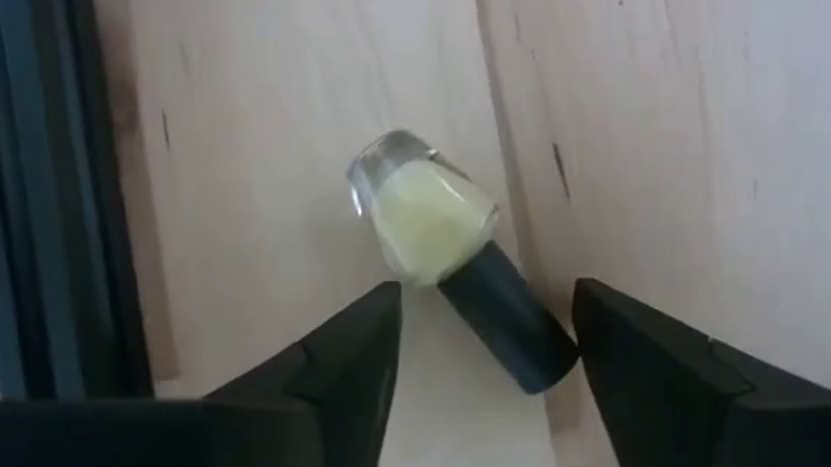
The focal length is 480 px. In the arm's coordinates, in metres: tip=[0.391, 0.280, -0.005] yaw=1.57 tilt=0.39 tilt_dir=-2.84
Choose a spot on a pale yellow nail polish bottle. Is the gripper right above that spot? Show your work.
Pale yellow nail polish bottle: at (422, 216)
Where the gripper would land: (493, 296)
Offset right in the picture ~ -0.013 m
Offset up in the picture ~ 0.018 m
Picture right, in the arm's axes = (cos(yaw), sin(yaw)) = (cos(1.57), sin(1.57)) = (0.001, 1.000)
Picture up, in the arm's axes = (-sin(yaw), cos(yaw)) = (-1.000, 0.001)
Move = offset right * picture right + offset up * picture up = -0.013 * (0.001, 1.000) + 0.018 * (-1.000, 0.001) = (-0.018, -0.013) m
Goal = tip + move = (0.391, 0.280) + (-0.018, -0.013) = (0.373, 0.267) m
Length of the move = sqrt((-0.018)**2 + (-0.013)**2) = 0.022 m
Lined up (within 0.02 m)? 0.022 >= 0.02, so no
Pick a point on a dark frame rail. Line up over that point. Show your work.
Dark frame rail: at (30, 164)
Where the gripper would land: (493, 296)
Offset right in the picture ~ -0.103 m
Offset up in the picture ~ 0.030 m
Picture right, in the arm's axes = (cos(yaw), sin(yaw)) = (cos(1.57), sin(1.57)) = (0.001, 1.000)
Picture up, in the arm's axes = (-sin(yaw), cos(yaw)) = (-1.000, 0.001)
Move = offset right * picture right + offset up * picture up = -0.103 * (0.001, 1.000) + 0.030 * (-1.000, 0.001) = (-0.030, -0.103) m
Goal = tip + move = (0.391, 0.280) + (-0.030, -0.103) = (0.361, 0.177) m
Length of the move = sqrt((-0.030)**2 + (-0.103)**2) = 0.107 m
Lined up before moving (within 0.02 m)? 0.107 >= 0.02, so no
